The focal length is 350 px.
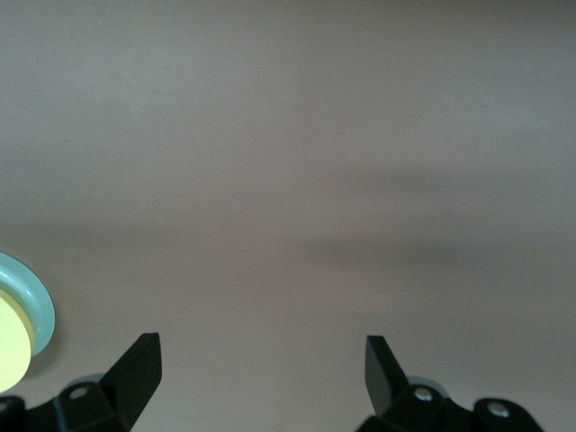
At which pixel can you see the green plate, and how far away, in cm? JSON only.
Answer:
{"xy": [37, 306], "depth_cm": 46.1}

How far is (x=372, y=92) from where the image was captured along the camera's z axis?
15.85 inches

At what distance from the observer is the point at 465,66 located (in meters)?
0.394

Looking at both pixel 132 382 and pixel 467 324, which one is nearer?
pixel 132 382

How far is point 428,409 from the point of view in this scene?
9.7cm

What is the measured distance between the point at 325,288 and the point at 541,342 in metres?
0.317

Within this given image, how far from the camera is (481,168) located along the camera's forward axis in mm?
424

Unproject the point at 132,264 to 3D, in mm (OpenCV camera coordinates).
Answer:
(-211, 62, 464)

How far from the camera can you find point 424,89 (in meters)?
0.401

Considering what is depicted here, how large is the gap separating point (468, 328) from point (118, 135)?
1.728 ft

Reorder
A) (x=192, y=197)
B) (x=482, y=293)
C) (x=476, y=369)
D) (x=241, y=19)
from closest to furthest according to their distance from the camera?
(x=241, y=19) < (x=192, y=197) < (x=482, y=293) < (x=476, y=369)

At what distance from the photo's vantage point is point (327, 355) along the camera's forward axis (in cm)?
49.6

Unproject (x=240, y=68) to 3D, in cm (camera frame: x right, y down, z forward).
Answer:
(-5.7, -17.1, 39.8)

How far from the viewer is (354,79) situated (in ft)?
1.310

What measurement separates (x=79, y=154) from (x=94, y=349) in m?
0.280

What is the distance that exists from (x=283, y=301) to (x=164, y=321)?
6.71 inches

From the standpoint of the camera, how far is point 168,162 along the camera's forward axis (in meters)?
0.428

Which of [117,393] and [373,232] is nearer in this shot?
[117,393]
